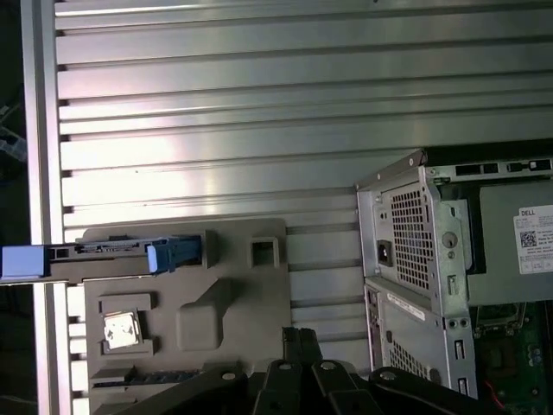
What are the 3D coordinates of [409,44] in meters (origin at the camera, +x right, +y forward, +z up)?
(0.153, 0.387, 0.192)

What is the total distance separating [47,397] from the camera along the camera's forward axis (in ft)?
1.19

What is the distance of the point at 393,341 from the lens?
0.29 meters

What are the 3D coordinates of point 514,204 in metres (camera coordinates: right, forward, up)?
(0.154, 0.219, 0.005)

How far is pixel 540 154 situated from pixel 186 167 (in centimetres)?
31.2

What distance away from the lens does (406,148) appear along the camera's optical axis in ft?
1.25

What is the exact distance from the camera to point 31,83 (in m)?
0.38

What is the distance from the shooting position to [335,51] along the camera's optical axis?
0.39 metres

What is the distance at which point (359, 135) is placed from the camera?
381 mm

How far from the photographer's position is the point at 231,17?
1.262 feet

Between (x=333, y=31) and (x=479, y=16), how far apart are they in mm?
171

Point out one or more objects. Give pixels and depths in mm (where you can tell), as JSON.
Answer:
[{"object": "computer case", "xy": [407, 243], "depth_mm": 282}, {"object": "ribbed metal table", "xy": [258, 104], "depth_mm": 381}, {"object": "holder", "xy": [225, 293]}]

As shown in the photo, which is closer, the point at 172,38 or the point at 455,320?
the point at 455,320

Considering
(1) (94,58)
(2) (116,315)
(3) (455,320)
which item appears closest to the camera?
(3) (455,320)

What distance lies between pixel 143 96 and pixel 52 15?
0.14 metres

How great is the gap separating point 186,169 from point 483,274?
0.29 meters

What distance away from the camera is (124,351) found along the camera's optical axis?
351 mm

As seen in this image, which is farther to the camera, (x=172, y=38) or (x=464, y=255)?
(x=172, y=38)
